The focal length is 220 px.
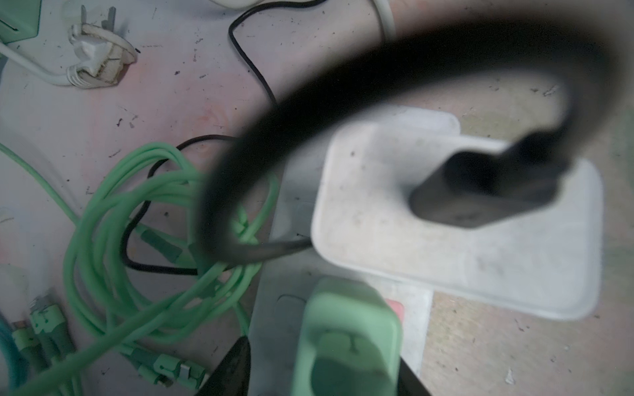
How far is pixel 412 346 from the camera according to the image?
9.0 centimetres

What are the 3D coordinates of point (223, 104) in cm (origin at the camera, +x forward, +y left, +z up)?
(15.4, 6.4, 5.8)

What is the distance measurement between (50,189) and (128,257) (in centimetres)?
8.1

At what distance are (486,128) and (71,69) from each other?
268 millimetres

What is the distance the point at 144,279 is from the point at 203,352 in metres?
0.059

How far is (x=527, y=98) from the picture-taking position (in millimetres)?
137

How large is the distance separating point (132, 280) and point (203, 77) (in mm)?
136

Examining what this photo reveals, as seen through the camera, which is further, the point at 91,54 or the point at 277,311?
the point at 91,54

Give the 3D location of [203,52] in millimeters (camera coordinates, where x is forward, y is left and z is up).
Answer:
(163, 81, 95)

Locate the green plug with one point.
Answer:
(347, 343)

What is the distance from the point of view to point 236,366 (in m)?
0.071

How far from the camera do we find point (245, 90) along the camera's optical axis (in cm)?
15.4

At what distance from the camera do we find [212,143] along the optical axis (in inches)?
5.89

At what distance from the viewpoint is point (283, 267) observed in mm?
100

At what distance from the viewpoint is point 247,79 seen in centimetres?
15.6

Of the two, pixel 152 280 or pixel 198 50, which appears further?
pixel 198 50

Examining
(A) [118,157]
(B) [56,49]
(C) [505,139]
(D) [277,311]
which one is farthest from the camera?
(B) [56,49]

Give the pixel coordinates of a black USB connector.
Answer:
(481, 196)

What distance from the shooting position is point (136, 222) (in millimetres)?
141
